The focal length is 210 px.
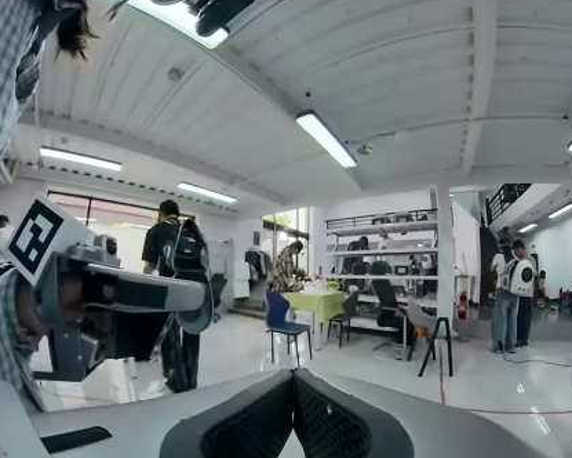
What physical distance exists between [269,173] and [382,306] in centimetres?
288.0

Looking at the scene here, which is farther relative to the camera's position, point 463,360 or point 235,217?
point 235,217

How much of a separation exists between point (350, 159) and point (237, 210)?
157.51 inches

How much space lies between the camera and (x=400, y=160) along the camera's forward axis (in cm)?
312.0

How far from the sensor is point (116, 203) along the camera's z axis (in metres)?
3.996

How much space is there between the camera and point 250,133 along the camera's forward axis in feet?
8.856

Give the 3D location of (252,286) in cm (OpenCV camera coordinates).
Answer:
(-97.7, 165.0, 587.9)

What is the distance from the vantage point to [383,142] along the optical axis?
274.3 centimetres

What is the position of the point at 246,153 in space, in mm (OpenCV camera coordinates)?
(-607, -1162, 3193)

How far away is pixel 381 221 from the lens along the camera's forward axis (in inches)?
133.71

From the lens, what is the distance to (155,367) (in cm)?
171.4

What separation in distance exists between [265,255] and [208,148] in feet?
12.136

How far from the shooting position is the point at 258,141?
2.888 metres

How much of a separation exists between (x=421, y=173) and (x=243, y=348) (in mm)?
4061

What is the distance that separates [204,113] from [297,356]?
307.1cm

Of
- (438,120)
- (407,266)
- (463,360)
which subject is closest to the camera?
(463,360)

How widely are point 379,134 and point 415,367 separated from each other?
282.0 cm

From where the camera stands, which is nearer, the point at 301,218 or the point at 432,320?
the point at 432,320

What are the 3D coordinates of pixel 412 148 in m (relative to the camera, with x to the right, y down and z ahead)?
(1.806, -1.237, 2.751)

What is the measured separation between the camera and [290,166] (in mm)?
3535

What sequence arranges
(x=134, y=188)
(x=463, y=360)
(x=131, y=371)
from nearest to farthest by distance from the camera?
(x=131, y=371) → (x=463, y=360) → (x=134, y=188)

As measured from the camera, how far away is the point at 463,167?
108.03 inches

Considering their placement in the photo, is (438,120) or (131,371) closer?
(131,371)
